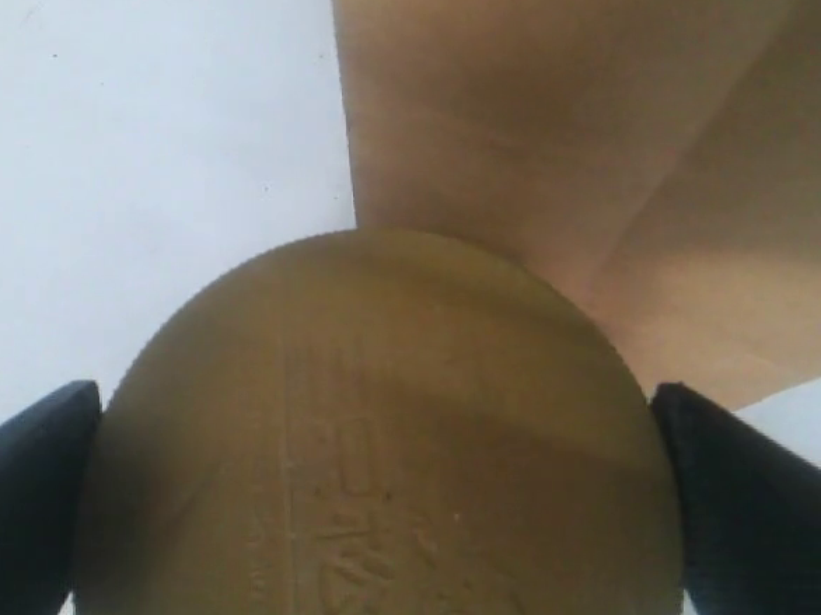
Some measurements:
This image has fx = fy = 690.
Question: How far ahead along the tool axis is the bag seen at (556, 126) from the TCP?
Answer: Approximately 2.7 centimeters.

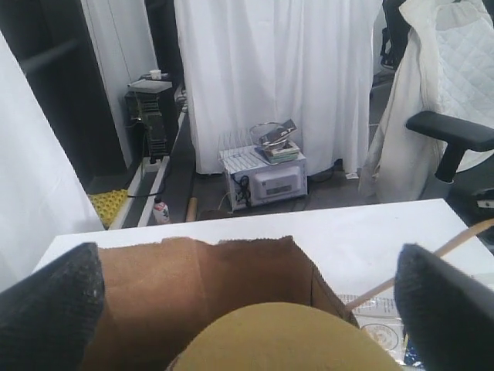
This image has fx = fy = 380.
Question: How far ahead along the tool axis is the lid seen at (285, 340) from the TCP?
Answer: Approximately 1.0 centimeters.

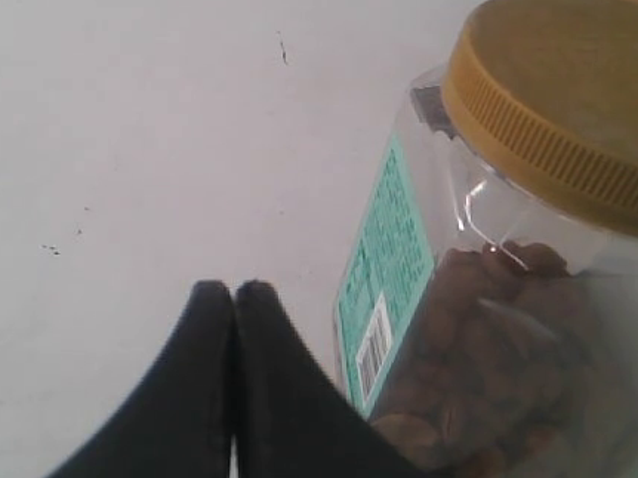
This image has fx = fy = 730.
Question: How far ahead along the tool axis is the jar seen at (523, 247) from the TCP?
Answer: Approximately 5.8 centimeters.

